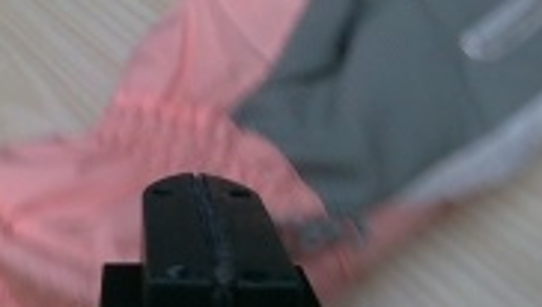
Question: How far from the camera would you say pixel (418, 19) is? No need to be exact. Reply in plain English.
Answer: It's roughly 0.21 meters from the lens.

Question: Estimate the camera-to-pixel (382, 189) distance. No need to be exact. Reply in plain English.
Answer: I'd estimate 0.18 meters.

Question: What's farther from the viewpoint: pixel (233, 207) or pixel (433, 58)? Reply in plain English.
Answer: Pixel (433, 58) is further away.

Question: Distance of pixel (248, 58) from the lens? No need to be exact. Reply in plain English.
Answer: 0.18 meters.

